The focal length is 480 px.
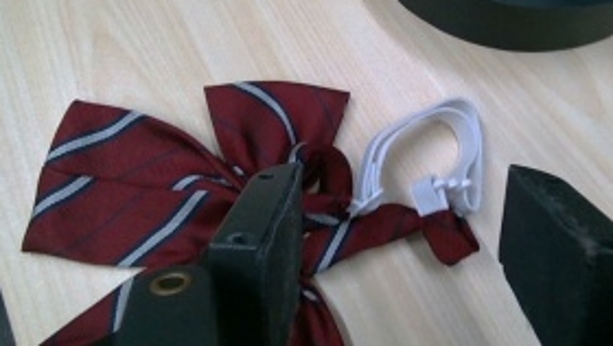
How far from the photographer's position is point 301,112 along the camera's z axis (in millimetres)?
194

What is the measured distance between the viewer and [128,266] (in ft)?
0.609

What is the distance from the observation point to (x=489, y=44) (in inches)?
7.78

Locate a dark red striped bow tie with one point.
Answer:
(180, 189)

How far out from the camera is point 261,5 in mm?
221

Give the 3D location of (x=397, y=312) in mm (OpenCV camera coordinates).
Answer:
(33, 50, 171)

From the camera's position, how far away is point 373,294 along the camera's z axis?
0.571 feet

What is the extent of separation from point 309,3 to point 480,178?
111 millimetres

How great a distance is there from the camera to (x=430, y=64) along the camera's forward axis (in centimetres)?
20.1

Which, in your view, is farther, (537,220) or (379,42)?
(379,42)

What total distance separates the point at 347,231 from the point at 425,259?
3.2cm

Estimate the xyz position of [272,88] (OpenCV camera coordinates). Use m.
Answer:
(-0.013, -0.035, 0.197)

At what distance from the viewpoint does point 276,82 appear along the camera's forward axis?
0.200 metres

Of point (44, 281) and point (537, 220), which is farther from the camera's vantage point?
point (44, 281)

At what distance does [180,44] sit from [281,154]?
77 mm

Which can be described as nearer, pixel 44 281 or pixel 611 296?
pixel 611 296

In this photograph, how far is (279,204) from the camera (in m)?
0.085

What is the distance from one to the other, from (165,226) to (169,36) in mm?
89
